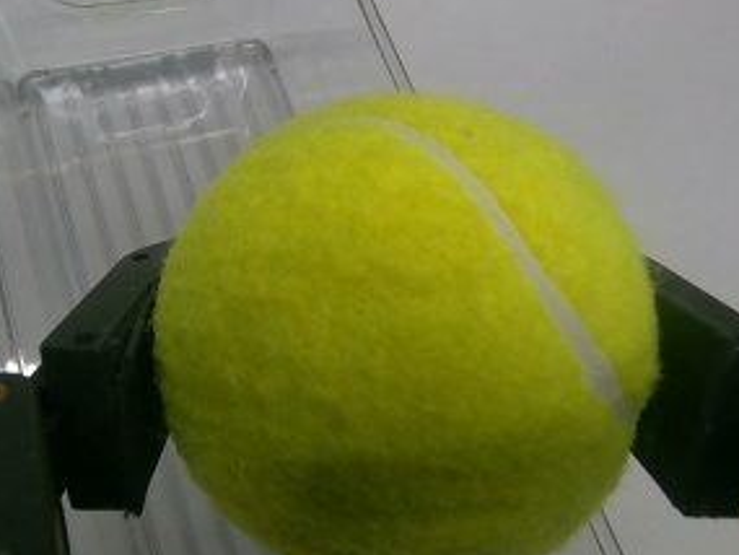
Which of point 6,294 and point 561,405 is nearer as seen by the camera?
point 561,405

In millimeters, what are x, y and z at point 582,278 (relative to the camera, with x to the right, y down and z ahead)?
(19, 0, 51)

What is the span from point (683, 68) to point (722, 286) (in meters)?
0.110

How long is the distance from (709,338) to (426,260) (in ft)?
0.167

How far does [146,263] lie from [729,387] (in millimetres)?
86

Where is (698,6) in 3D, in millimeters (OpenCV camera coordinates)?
(167, -138, 298)

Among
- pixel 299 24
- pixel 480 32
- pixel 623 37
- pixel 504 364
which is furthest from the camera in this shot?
pixel 623 37

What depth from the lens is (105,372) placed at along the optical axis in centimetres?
6.6

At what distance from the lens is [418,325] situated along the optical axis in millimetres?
46

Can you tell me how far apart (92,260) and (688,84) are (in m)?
0.277

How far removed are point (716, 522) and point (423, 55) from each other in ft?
0.689

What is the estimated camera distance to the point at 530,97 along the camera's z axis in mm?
250

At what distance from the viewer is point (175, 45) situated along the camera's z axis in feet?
0.676

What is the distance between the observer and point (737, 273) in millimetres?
250

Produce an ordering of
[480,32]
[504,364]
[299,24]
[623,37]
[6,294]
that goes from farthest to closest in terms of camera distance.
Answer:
[623,37]
[480,32]
[299,24]
[6,294]
[504,364]

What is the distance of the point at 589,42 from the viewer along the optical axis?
0.887 ft

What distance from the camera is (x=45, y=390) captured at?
0.221 feet

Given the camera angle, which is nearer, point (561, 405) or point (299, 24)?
point (561, 405)

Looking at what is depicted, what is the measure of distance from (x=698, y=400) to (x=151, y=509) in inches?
5.84

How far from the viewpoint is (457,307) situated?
1.82 inches

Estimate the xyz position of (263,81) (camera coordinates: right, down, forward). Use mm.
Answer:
(-41, -76, 213)

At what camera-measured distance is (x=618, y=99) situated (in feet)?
0.864

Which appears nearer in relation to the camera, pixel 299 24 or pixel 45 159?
pixel 45 159
